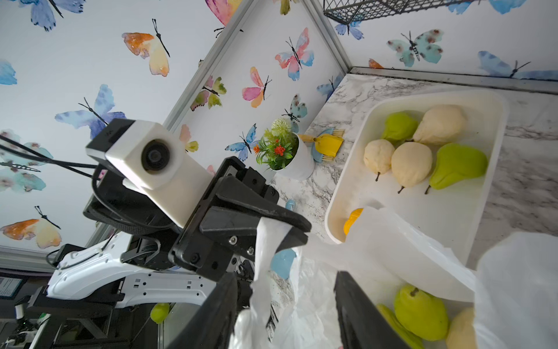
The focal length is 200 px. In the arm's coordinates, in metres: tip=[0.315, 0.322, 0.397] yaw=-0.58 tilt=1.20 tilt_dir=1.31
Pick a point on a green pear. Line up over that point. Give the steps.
Green pear: pixel (421, 311)
Spot straight below the gripper: (410, 312)
Error right in the image: about 0.014 m
Error up in the image: about 0.002 m
Image right, in the arm's axes = (cos(yaw), sin(yaw)) = (cos(-0.58), sin(-0.58)) = (0.836, -0.548)
Image up, in the arm's axes = (-sin(yaw), cos(yaw)) = (0.548, 0.836)
Move = error right * image right + error up * image up = 0.014 * (0.836, -0.548) + 0.002 * (0.548, 0.836) = (0.013, -0.006) m
Target = tip + move = (0.315, 0.322) + (0.013, -0.006) = (0.328, 0.316) m
Distance to move = sqrt(0.013^2 + (-0.006)^2) = 0.014 m
Already lined up (within 0.02 m)? 0.014 < 0.02, so yes
